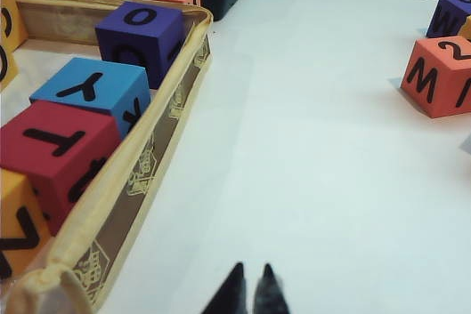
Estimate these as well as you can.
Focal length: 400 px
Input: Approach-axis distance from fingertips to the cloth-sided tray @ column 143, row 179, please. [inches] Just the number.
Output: 5.1
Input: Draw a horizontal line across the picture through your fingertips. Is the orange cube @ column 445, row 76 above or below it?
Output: Above
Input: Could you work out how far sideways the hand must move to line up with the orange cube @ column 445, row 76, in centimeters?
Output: right by 13.1
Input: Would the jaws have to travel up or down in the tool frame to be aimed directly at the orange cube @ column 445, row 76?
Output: down
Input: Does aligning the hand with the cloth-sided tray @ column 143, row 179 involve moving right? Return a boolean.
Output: False
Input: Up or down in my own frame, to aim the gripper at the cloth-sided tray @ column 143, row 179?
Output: down
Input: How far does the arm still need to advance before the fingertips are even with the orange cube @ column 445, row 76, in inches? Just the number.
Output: 9.5
